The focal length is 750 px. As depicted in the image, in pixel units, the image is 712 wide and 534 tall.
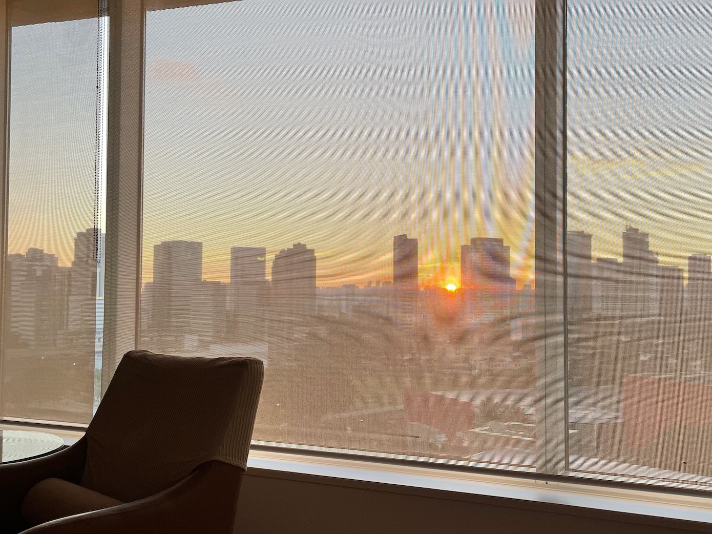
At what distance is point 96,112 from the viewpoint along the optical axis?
3482mm

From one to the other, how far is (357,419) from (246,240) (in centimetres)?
86

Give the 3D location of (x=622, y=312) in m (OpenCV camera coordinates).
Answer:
(0.87, 0.15, 2.47)

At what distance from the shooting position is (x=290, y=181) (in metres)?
3.02

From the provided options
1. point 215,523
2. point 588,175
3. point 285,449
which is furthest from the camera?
point 285,449

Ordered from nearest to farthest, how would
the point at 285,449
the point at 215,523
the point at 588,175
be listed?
the point at 215,523
the point at 588,175
the point at 285,449

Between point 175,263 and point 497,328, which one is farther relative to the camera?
point 175,263

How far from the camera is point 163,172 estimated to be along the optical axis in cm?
328

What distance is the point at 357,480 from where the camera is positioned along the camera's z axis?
8.75 ft

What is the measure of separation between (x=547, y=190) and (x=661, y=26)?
63cm

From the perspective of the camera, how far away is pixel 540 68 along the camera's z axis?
2.60 meters

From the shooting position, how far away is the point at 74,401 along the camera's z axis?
347 cm

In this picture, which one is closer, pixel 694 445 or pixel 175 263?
pixel 694 445

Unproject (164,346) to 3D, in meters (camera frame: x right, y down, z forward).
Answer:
(-0.82, 0.34, 3.25)

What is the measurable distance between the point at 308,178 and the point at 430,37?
71cm

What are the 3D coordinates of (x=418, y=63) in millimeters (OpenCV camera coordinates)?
(232, -751, 2795)

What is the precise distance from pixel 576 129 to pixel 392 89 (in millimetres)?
701

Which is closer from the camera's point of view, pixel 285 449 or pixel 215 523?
pixel 215 523

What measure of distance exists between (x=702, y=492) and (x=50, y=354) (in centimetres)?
280

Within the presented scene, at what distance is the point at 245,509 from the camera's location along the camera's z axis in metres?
2.88

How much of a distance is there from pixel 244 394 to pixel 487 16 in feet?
5.16

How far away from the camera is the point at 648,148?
2443mm

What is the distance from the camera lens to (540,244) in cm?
258
